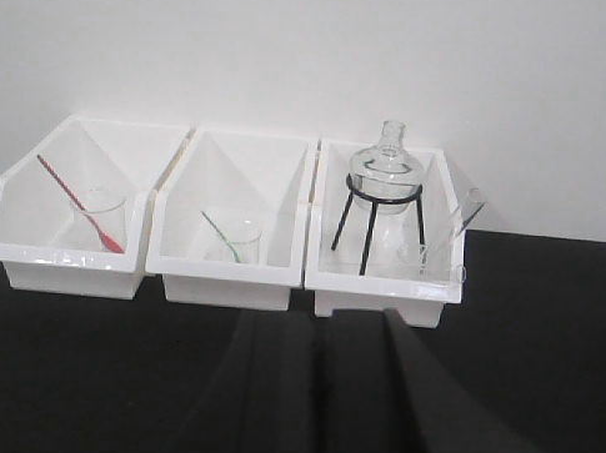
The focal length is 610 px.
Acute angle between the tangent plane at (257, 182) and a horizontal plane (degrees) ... 87
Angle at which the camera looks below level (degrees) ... 32
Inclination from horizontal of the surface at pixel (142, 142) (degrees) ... 84
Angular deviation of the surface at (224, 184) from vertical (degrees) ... 11
